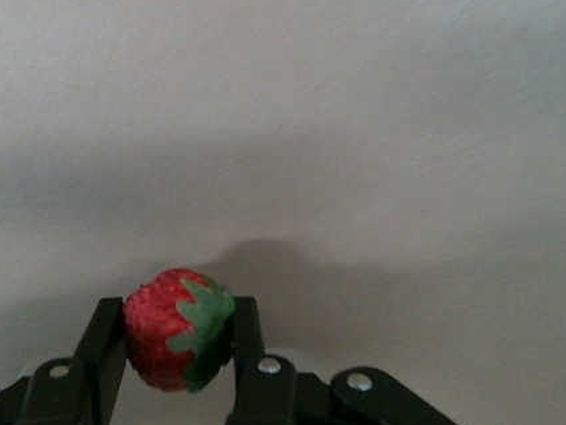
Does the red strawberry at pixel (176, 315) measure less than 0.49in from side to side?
no

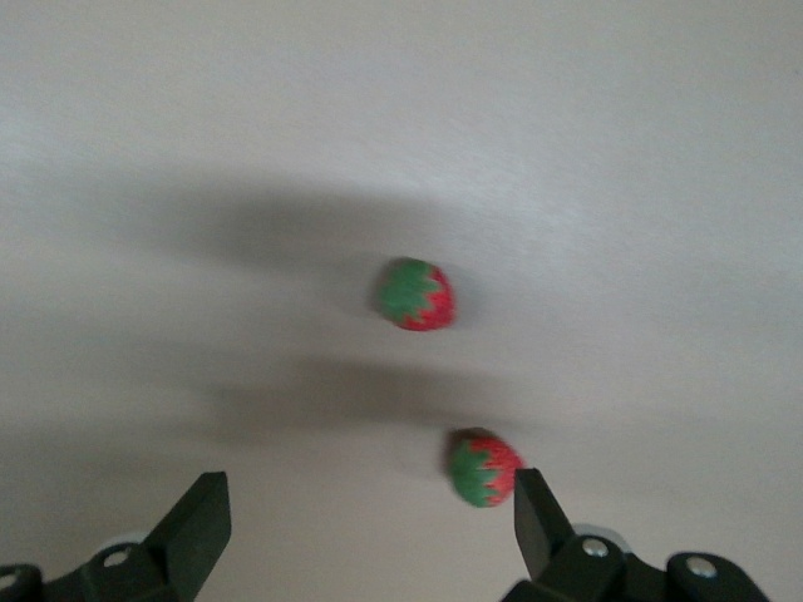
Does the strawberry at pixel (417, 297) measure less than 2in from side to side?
yes

